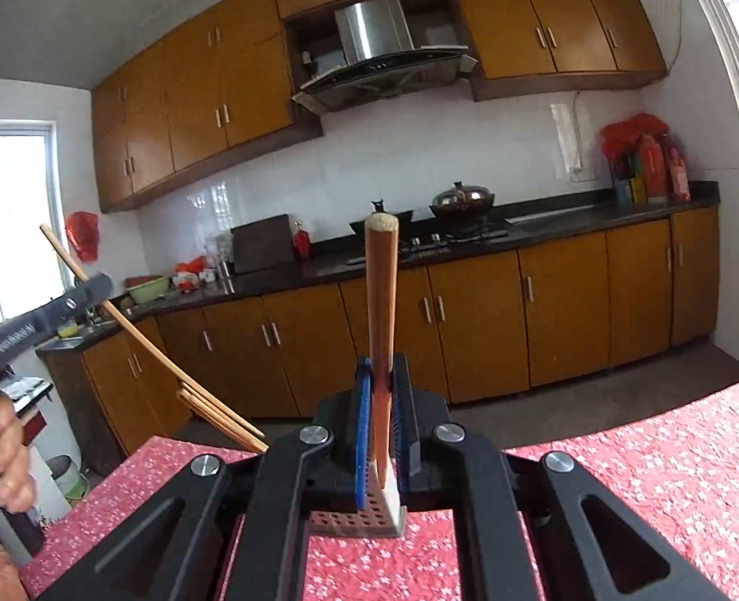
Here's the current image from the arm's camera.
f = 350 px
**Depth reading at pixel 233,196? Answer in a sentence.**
I'd estimate 2.09 m.

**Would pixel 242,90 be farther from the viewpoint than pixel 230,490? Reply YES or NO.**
YES

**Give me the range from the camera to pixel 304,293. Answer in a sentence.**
I'd say 1.54 m.

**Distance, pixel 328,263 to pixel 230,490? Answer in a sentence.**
It's about 1.70 m.

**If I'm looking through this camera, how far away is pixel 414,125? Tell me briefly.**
Looks like 1.78 m.

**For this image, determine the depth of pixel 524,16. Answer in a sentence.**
The depth is 1.17 m.

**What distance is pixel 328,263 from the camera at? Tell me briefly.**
Maybe 1.74 m.

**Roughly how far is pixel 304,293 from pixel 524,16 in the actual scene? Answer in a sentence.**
My estimate is 1.71 m.

